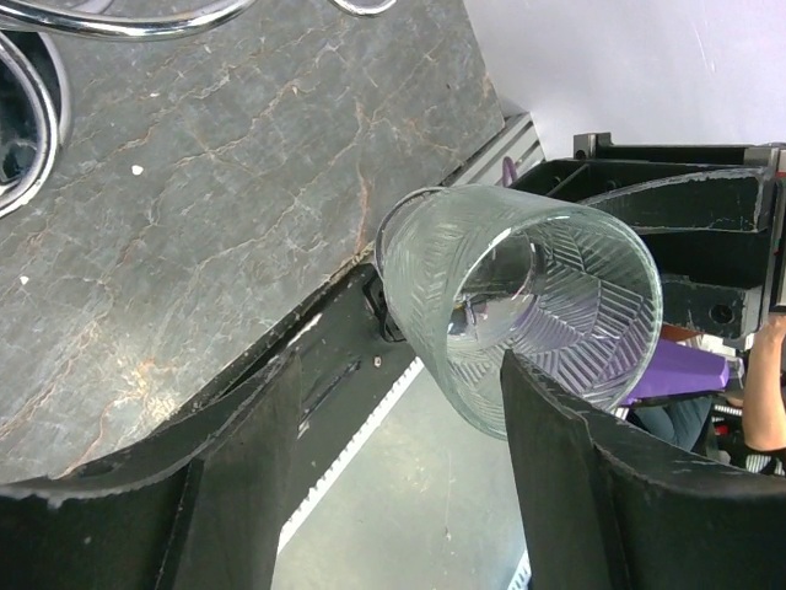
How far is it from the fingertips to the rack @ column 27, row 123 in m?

Around 0.282 m, I'd say.

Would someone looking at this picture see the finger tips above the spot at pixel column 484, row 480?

Yes.

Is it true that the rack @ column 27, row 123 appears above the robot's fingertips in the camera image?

Yes.

